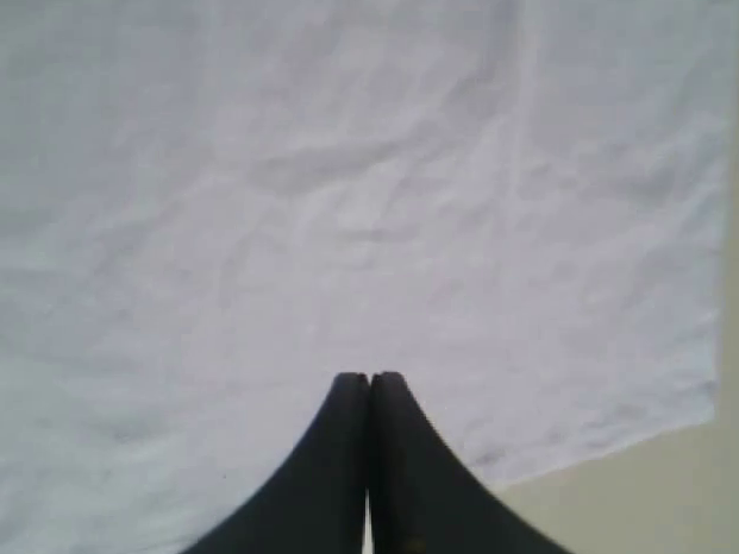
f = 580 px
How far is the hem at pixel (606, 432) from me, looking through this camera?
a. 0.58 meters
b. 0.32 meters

b

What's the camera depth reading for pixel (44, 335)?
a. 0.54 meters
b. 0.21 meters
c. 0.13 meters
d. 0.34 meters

b

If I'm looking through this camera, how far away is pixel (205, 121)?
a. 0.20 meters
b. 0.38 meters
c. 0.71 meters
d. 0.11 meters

a

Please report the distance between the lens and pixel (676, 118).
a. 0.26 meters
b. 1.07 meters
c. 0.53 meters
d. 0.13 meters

a

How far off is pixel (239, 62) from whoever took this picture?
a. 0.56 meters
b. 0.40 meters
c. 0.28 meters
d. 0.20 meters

d

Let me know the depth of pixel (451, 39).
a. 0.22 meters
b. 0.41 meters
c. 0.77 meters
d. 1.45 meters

a

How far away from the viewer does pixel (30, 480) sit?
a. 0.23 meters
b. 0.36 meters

a

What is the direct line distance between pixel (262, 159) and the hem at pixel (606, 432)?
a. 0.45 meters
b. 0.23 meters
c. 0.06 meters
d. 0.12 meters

b

